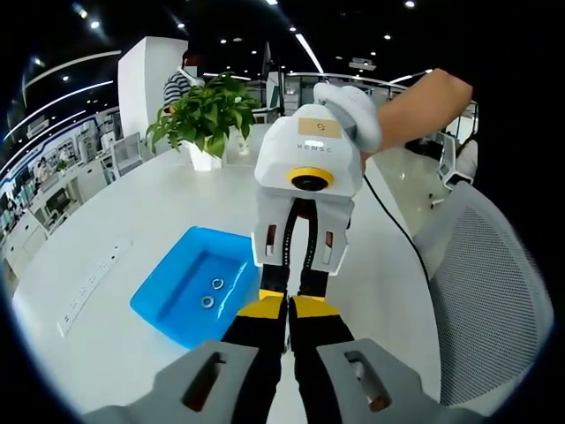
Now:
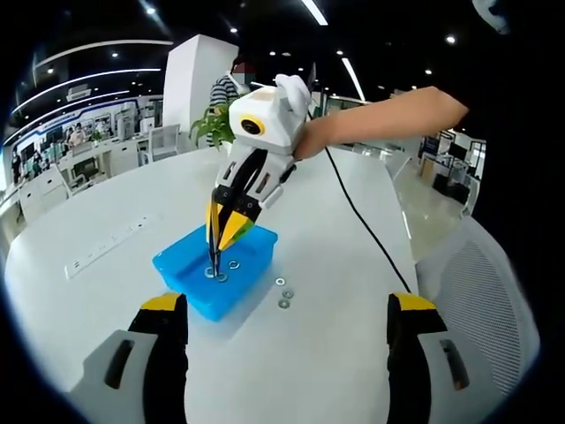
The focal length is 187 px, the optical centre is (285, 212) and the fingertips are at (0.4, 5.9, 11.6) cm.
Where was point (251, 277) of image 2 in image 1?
[237, 295]
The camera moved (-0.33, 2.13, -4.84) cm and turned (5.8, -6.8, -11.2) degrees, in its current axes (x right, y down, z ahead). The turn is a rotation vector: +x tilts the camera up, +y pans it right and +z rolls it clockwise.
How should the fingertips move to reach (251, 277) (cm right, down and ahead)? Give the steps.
In image 1: (237, 295)
Lens distortion: too large to triangulate
Depth ≈ 25.6 cm
Right of the camera ≈ -5.0 cm
Down from the camera ≈ 9.5 cm
Offset = (right, down, depth) − fingertips = (-5.0, 9.5, 25.6) − (0.4, 5.9, 11.6) = (-5.4, 3.6, 14.0) cm
Is that point where the fingertips would close? no
